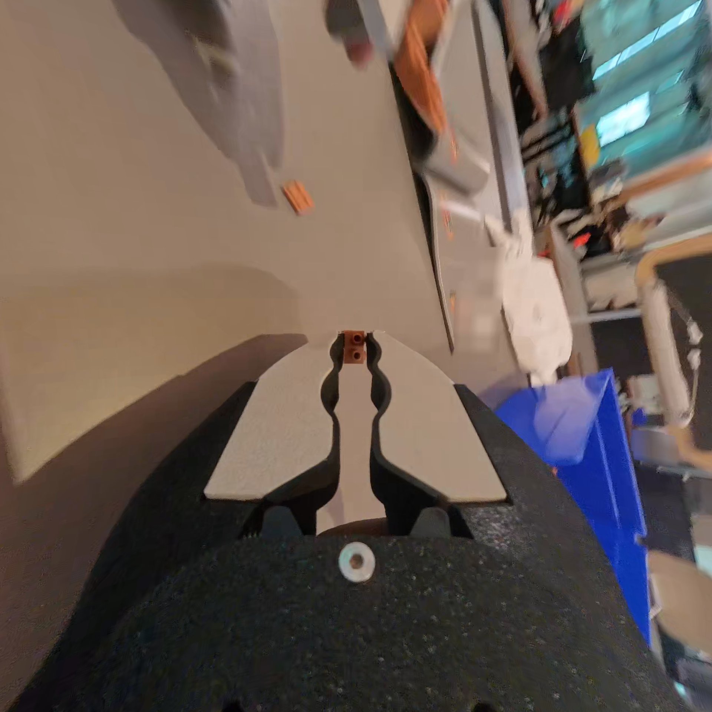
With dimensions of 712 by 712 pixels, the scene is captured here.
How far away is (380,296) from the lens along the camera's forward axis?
23.1cm

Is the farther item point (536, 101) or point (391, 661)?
point (536, 101)

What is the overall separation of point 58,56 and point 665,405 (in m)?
0.681

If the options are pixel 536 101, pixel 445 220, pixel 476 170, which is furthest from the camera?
pixel 536 101

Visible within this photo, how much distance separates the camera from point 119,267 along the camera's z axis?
0.117 m

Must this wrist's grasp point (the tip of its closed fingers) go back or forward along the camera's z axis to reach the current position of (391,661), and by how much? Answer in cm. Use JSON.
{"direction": "back", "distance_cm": 10.4}

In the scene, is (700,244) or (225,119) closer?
(225,119)

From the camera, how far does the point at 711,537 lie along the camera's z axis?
8.389 ft

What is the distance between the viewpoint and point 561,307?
1.619 feet

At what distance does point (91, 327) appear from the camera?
0.108 metres

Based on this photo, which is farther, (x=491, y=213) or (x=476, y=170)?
(x=491, y=213)

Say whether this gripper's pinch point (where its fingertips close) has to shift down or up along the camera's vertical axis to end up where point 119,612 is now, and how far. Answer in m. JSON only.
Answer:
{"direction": "down", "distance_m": 0.050}

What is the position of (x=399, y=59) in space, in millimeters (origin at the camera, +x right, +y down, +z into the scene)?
(14, -97, 97)

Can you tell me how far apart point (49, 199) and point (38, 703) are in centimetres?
13.8

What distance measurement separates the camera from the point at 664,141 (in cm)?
445.1

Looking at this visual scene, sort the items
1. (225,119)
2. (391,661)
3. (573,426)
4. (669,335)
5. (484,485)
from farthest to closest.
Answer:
(669,335), (573,426), (225,119), (484,485), (391,661)

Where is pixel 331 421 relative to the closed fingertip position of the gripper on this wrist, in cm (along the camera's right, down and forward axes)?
(-0.6, 2.7, -6.3)

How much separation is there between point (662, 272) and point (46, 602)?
2.334 ft

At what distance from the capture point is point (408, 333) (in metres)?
0.250

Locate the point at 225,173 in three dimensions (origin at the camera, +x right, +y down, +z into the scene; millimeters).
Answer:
(-68, -94, 155)

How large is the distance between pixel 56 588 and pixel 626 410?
3143 mm

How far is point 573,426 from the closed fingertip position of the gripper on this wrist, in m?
0.193

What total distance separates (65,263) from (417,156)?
310mm

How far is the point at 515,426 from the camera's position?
270 mm

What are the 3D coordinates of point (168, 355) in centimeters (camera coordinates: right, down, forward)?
(-7.8, 0.0, 12.4)

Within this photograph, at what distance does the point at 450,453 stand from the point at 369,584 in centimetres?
3.6

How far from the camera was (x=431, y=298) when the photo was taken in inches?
11.26
